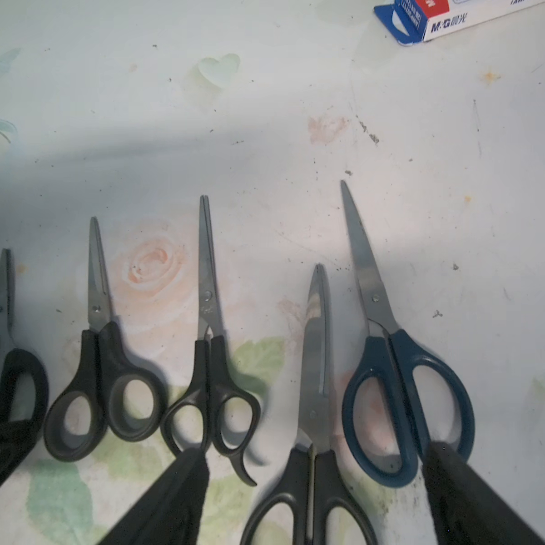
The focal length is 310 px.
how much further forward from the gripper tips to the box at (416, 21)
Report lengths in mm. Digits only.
241
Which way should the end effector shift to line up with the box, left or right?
right
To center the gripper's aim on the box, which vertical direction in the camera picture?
up
